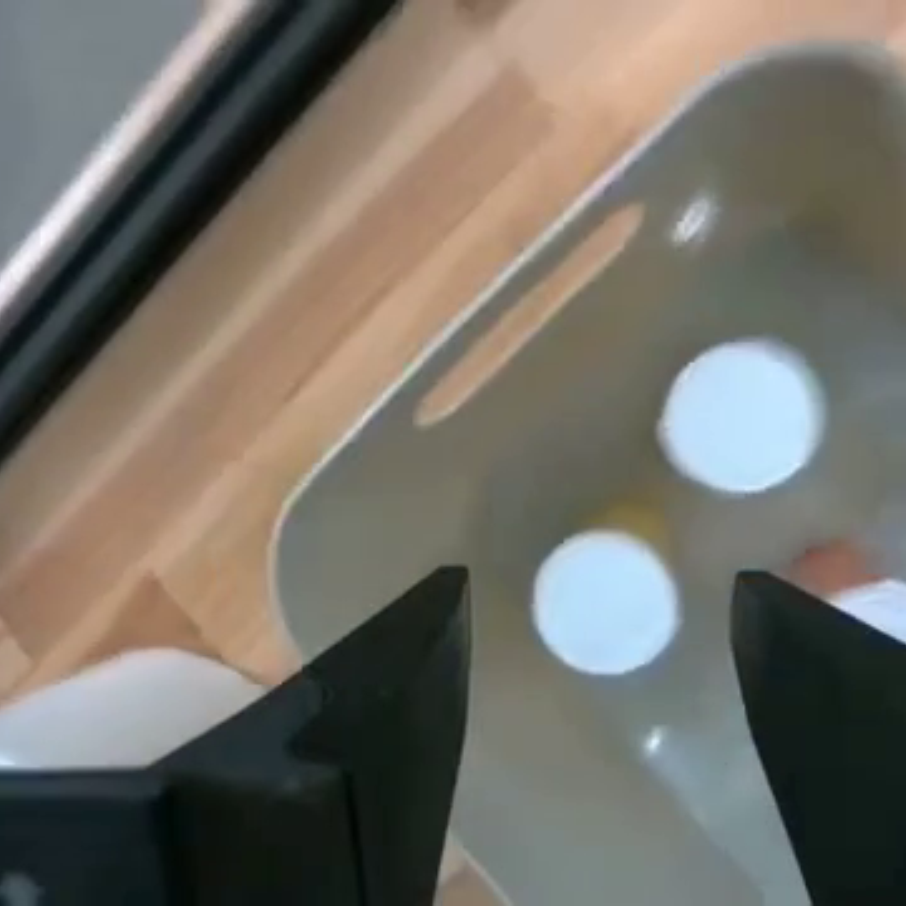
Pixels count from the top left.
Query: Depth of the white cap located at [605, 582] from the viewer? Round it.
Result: about 15 centimetres
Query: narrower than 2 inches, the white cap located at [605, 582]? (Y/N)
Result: Y
